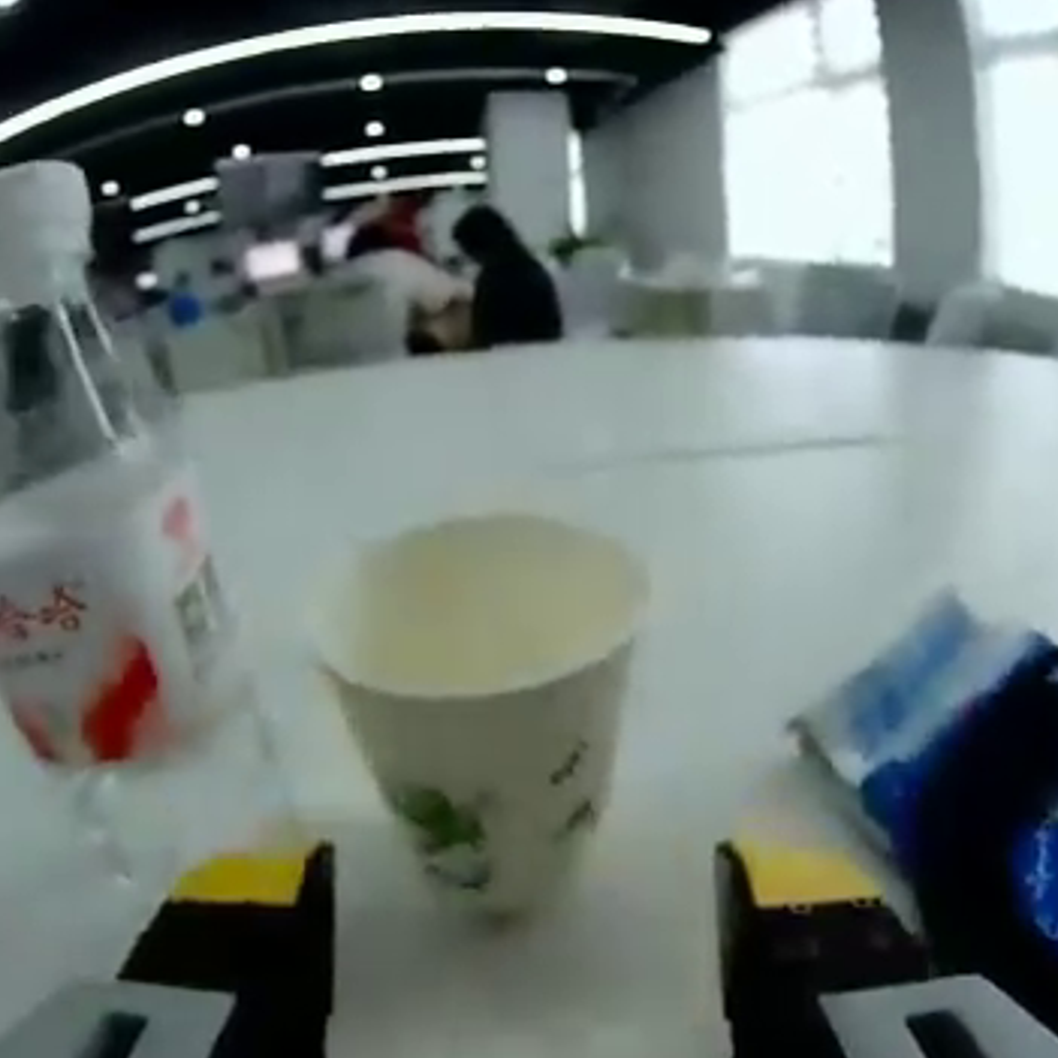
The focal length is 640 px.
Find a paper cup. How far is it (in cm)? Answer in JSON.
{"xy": [477, 637], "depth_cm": 14.2}
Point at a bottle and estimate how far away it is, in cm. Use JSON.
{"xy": [76, 556], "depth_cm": 9.0}
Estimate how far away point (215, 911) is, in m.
0.08
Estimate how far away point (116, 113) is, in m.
3.10
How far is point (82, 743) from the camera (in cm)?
10.0
